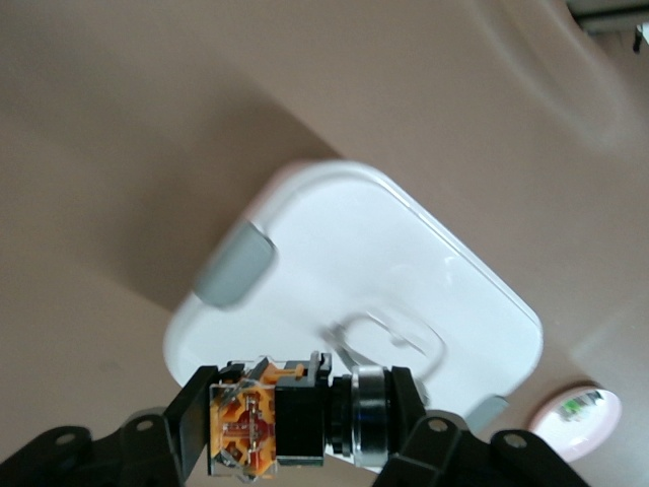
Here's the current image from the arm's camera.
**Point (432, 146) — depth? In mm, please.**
444

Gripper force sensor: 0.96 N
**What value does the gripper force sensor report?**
The gripper force sensor reports 0.96 N.

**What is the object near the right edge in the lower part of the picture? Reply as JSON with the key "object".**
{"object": "small round white and pink item with a green patch on top"}

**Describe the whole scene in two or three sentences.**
A white container with a lid and grey clips sits on a plain beige-brown surface, seen from above. A small round white and pink object with a bit of green on it lies nearby. Black gripper parts, with an orange mechanism in a clear housing between them, cross the bottom of the view.

